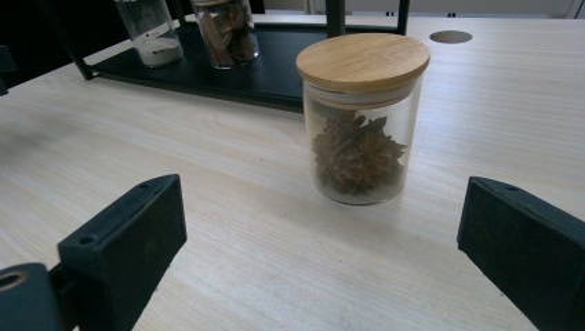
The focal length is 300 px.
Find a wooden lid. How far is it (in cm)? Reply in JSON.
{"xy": [362, 62], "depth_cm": 14.7}
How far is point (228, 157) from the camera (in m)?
0.244
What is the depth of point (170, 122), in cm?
30.1
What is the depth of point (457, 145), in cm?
22.1
